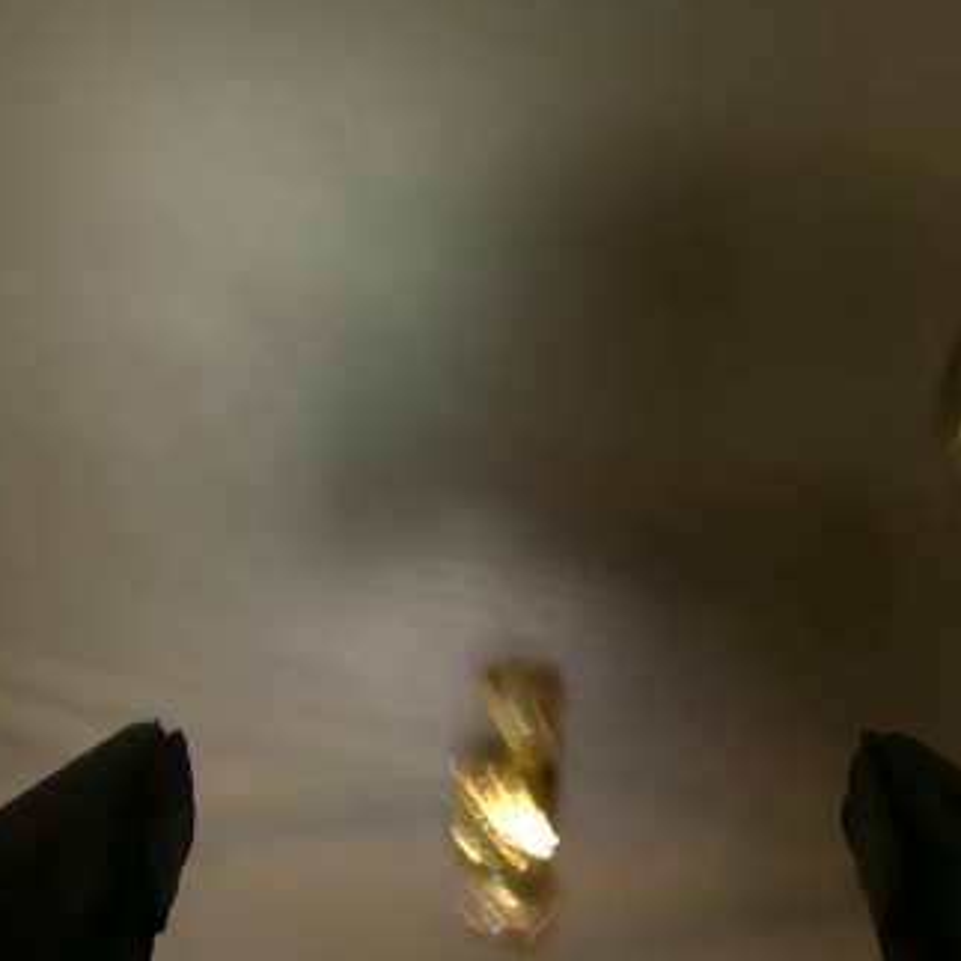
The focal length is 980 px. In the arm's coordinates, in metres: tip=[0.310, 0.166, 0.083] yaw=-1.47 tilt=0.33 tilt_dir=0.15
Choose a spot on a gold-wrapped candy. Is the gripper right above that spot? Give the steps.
Gold-wrapped candy: pixel (507, 837)
Going straight down, the gripper lands at: (545, 514)
Error right in the picture ≈ -0.006 m
Error up in the picture ≈ -0.069 m
Picture right, in the arm's axes = (cos(yaw), sin(yaw)) = (cos(-1.47), sin(-1.47)) = (0.101, -0.995)
Picture up, in the arm's axes = (-sin(yaw), cos(yaw)) = (0.995, 0.101)
Move = error right × picture right + error up × picture up = -0.006 × (0.101, -0.995) + (-0.069) × (0.995, 0.101) = (-0.069, -0.001) m
New position = tip + move = (0.310, 0.166) + (-0.069, -0.001) = (0.241, 0.165) m
Length of the move = √((-0.069)² + (-0.001)²) = 0.069 m
Lined up (within 0.02 m)? 0.069 ≥ 0.02, so no
